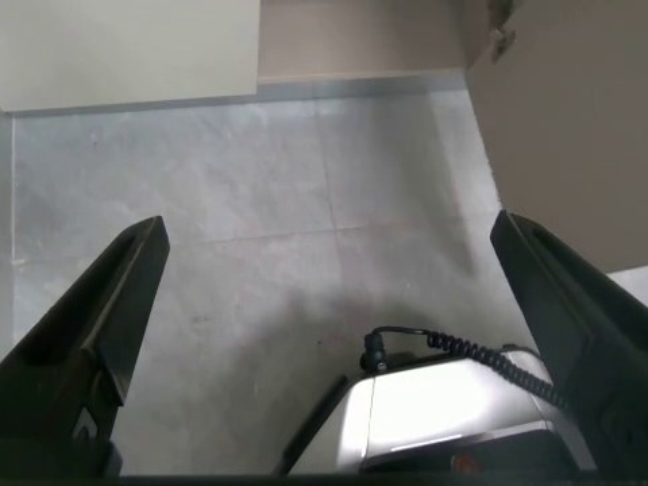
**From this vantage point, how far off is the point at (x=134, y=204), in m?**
0.746

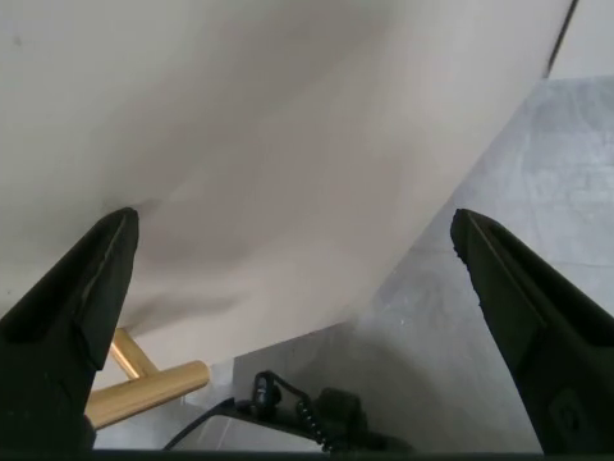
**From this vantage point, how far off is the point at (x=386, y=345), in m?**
0.688

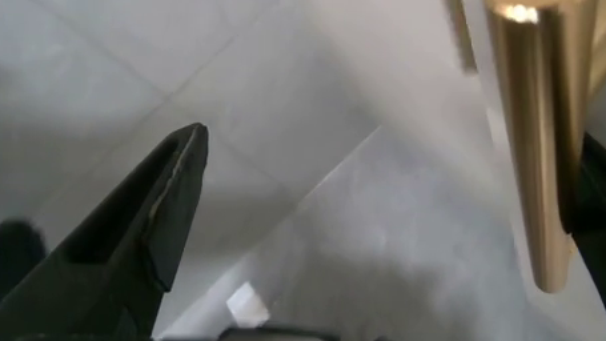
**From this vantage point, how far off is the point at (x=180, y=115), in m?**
0.608

